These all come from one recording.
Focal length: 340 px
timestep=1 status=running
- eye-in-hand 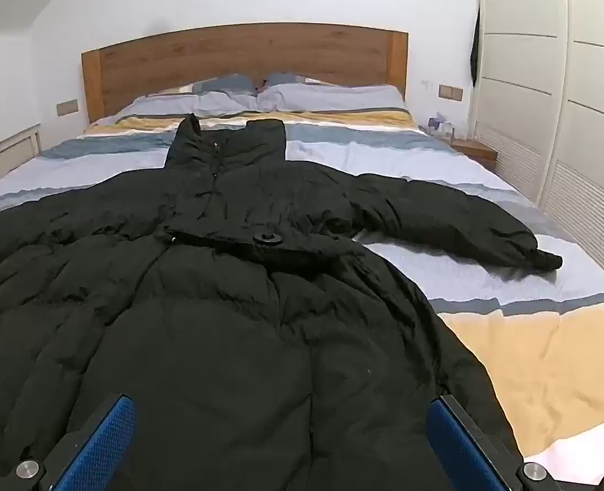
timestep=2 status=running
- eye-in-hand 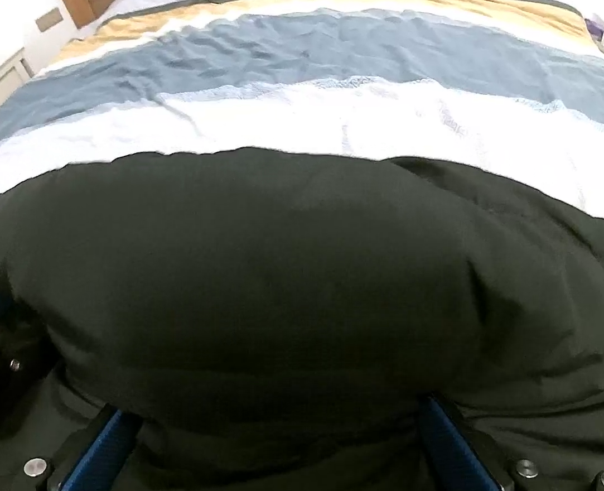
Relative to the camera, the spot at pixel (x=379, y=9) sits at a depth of 53 cm.
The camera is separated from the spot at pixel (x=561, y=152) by 25 cm.
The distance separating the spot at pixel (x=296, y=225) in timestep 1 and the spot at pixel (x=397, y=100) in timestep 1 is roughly 140 cm.
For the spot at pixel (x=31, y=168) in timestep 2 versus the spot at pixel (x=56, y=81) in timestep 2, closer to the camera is the spot at pixel (x=31, y=168) in timestep 2.
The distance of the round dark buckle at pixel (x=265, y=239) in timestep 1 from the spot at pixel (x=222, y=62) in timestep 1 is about 171 cm.
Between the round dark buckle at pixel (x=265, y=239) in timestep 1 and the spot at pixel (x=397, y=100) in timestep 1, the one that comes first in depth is the round dark buckle at pixel (x=265, y=239) in timestep 1.
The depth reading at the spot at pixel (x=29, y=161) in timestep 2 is 38 cm.
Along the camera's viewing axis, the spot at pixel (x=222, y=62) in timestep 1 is 167 cm out.
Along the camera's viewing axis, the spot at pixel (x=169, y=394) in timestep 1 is 19 cm out.
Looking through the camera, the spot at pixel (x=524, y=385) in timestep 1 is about 28 cm away.
